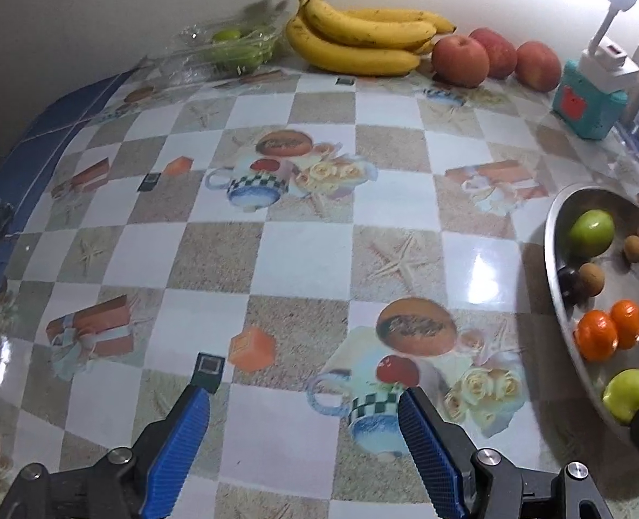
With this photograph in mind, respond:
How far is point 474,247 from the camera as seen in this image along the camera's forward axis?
0.230 m

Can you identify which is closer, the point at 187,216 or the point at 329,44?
the point at 187,216

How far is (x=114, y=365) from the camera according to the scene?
0.194 meters

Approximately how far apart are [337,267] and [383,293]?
3.6cm

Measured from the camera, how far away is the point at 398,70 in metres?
0.348

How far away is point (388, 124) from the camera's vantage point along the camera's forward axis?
0.304 meters

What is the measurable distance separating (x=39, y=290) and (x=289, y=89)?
0.343 metres

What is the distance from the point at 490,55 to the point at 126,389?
21.26 inches

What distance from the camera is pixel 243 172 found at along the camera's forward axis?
0.281 metres

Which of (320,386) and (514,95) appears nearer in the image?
(320,386)

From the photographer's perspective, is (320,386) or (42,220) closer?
(320,386)

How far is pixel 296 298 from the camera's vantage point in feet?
0.708

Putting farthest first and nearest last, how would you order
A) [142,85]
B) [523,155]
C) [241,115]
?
[142,85]
[241,115]
[523,155]

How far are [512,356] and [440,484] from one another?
0.150 metres

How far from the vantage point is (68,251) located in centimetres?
25.6

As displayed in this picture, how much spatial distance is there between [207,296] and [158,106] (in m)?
0.298

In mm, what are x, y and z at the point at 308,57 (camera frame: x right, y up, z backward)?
(-10, 254, -359)

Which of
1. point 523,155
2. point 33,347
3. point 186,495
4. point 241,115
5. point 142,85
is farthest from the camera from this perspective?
point 142,85

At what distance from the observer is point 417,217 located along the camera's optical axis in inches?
9.66

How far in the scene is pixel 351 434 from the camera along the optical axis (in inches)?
6.57

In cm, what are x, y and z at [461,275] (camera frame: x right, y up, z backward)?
(10.0, -0.9, -21.8)

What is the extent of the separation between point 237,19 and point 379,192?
408 mm

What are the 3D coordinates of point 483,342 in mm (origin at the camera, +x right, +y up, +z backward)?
(107, -51, -192)
